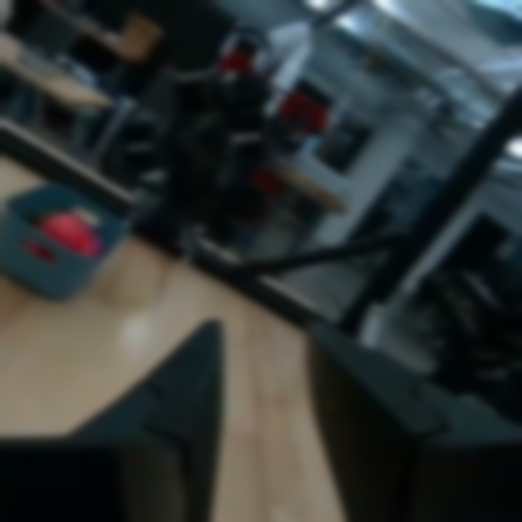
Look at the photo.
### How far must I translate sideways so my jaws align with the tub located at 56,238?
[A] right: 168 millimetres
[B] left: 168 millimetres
B

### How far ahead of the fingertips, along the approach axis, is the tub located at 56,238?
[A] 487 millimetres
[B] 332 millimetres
B

